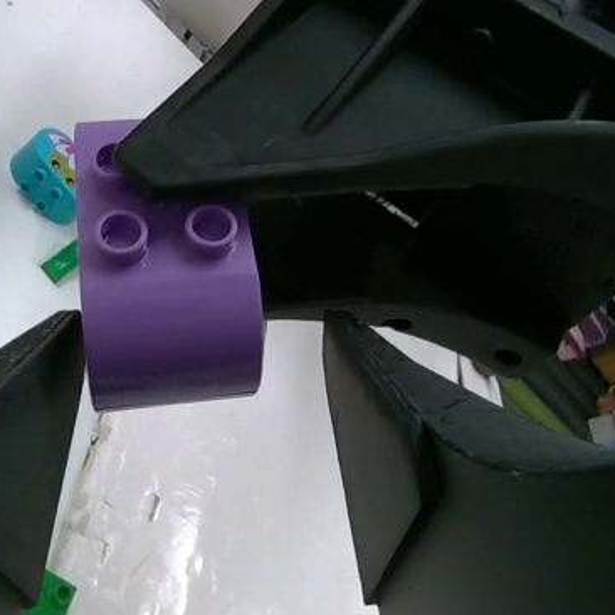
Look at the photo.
- Q: lateral offset of the purple lego brick seen at (173, 316) from the end effector's fingertips. (Unit: centimeters)
= left by 0.3
- Could you estimate how far the purple lego brick seen at (173, 316) is from the camera (centimeters)? Leave out the unit.
= 11.4
- Quick one: lateral offset from the jaws to the green brick seen at (57, 602) (centimeters)?
= left by 7.6
- The green brick seen at (57, 602) is how far from the camera (centimeters)? Leave out the unit.
= 32.0
